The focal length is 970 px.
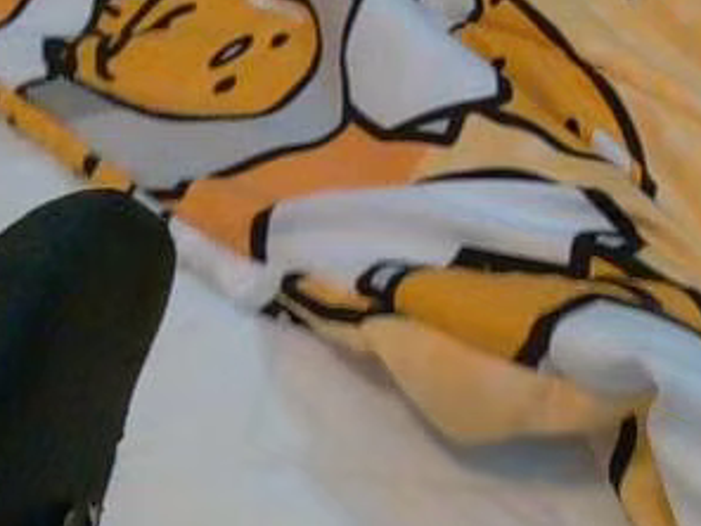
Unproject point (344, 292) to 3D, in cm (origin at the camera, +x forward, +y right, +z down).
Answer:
(29.8, -0.2, 0.9)

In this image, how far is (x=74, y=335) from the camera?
7.9cm

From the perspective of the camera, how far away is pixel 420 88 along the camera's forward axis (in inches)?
13.88

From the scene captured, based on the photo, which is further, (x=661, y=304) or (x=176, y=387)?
(x=176, y=387)

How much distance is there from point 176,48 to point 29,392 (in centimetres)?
38.7

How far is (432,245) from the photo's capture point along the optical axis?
11.87 inches

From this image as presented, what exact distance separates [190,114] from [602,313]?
229 millimetres

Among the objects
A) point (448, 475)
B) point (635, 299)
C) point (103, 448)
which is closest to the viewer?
point (103, 448)

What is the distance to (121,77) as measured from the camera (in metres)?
0.431

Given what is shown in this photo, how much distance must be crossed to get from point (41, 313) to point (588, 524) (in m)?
0.226

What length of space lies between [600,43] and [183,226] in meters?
0.175

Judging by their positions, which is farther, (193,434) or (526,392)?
(193,434)

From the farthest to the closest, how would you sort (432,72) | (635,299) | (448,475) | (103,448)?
(432,72) → (448,475) → (635,299) → (103,448)

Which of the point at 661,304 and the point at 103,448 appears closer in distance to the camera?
the point at 103,448

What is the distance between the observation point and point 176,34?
44.7 centimetres

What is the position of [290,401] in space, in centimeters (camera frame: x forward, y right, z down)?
(31.6, -1.9, 4.4)

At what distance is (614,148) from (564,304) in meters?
0.115

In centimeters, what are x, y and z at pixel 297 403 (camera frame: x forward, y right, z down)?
(31.5, -1.7, 4.5)

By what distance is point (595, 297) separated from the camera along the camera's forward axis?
23.7 centimetres

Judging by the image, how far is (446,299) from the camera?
0.260m

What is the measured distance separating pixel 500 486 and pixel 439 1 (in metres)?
0.227

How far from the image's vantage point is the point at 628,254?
26.7cm

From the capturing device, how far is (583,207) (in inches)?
11.22
